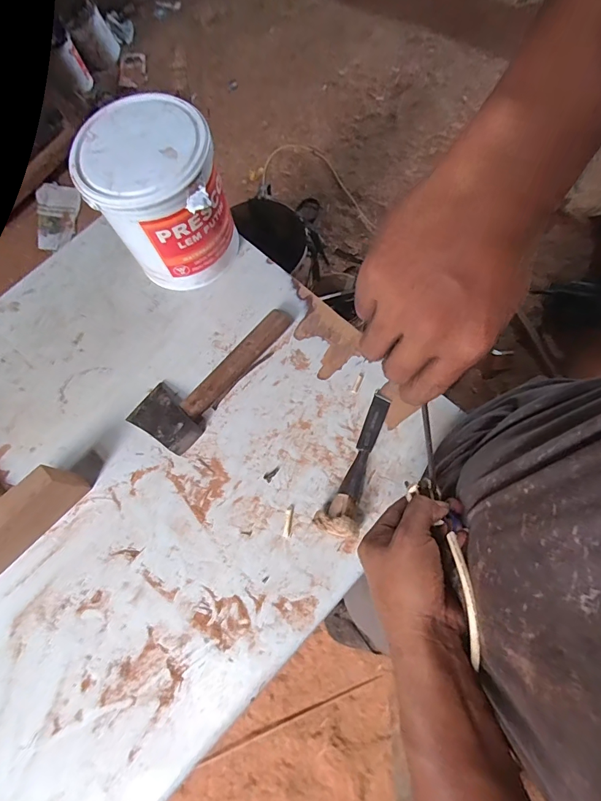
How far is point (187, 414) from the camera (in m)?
0.600
